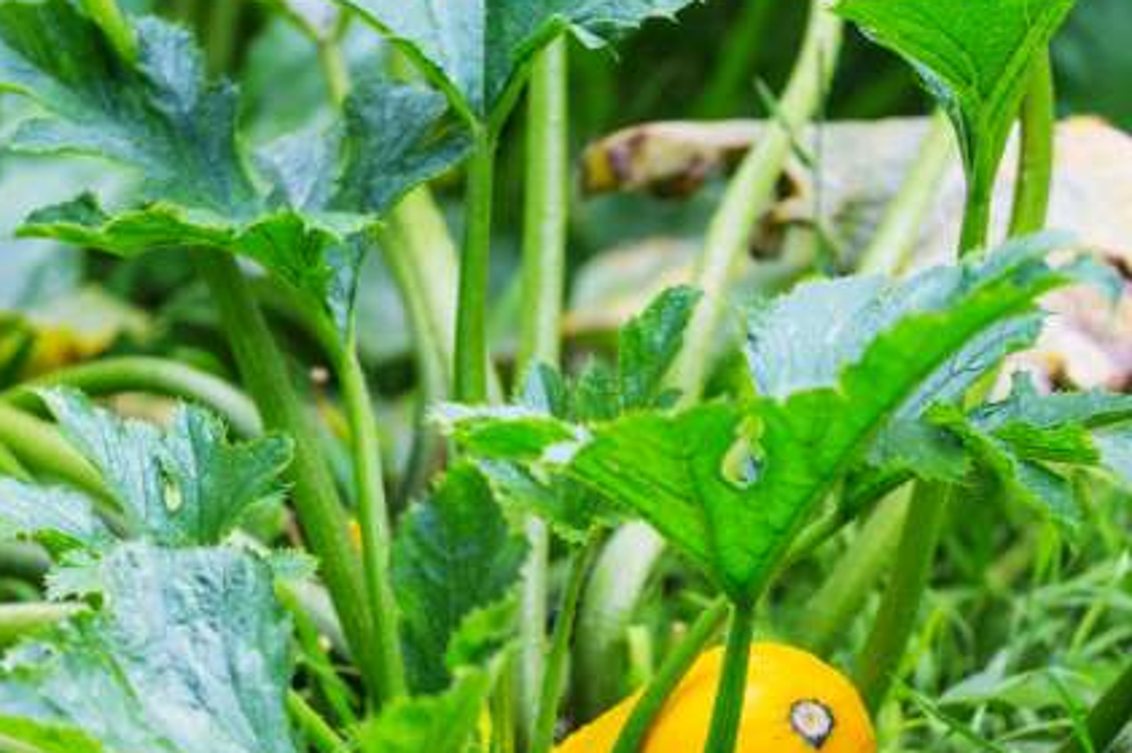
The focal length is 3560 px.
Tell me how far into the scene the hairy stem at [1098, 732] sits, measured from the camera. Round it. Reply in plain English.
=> 1.8 m.
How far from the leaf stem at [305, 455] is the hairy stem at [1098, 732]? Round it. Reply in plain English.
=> About 0.5 m, straight-line.
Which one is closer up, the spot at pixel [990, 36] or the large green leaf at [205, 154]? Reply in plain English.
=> the spot at pixel [990, 36]
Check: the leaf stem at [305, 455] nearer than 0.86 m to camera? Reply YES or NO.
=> NO
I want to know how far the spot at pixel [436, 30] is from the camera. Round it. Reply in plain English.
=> Its depth is about 1.8 m.
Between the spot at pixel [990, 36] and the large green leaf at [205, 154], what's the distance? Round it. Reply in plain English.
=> 0.5 m or so.
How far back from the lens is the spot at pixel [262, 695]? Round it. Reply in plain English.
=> About 1.6 m.
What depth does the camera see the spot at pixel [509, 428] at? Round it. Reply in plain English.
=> Looks like 1.6 m.
